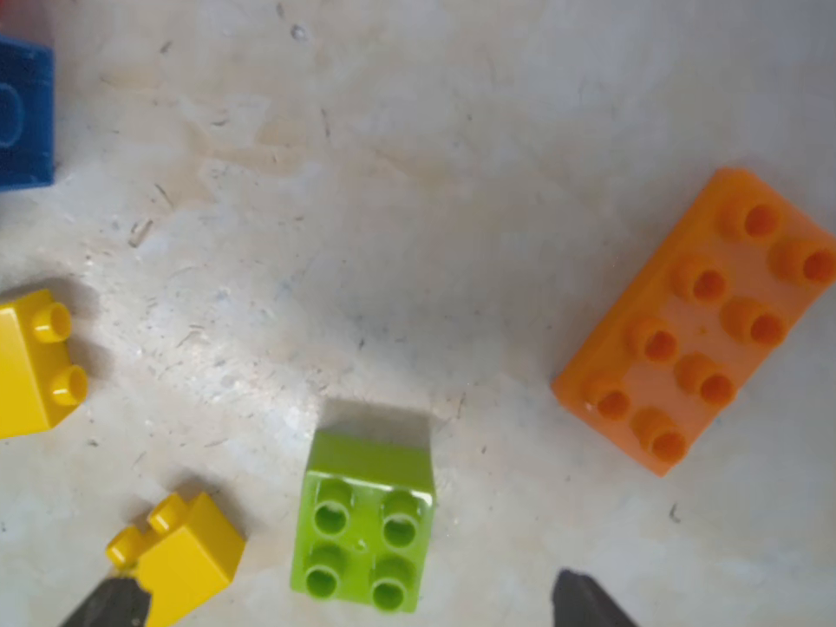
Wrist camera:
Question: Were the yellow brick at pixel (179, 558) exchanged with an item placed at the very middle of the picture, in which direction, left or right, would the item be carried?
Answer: Left.

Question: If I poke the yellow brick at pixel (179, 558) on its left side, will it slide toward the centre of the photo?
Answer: Yes.

